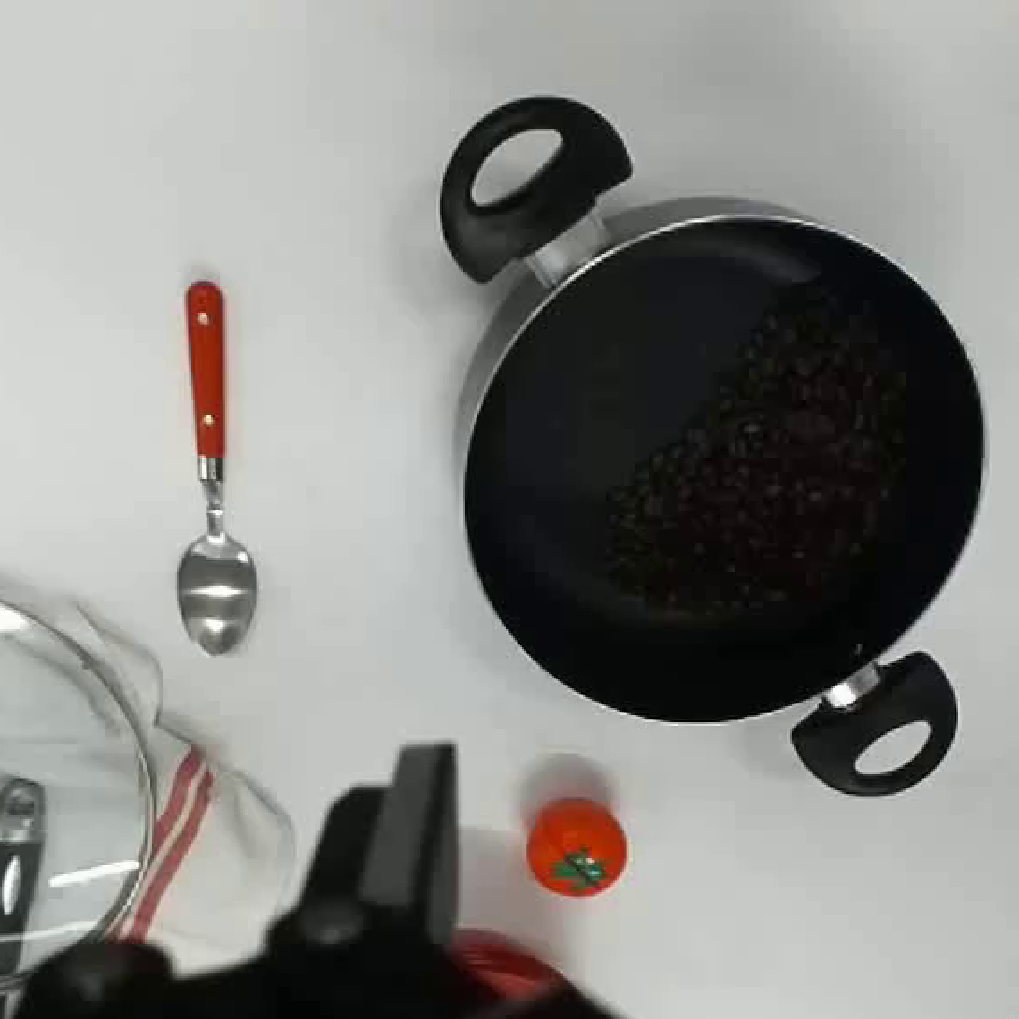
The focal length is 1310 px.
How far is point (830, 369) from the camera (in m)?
0.667
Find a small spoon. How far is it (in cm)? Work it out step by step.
Pixel: (217, 587)
Edges: (217, 288), (217, 655)
Size in pixels = 655 - 288 = 367 px
True size ~ 19.1 cm
Depth = focal length * true size / size in pixels = 1310 * 19.1 / 367 = 68.2 cm
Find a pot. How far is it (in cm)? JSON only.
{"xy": [717, 408], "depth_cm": 67.5}
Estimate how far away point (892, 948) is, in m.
0.864
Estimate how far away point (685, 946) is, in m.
0.842
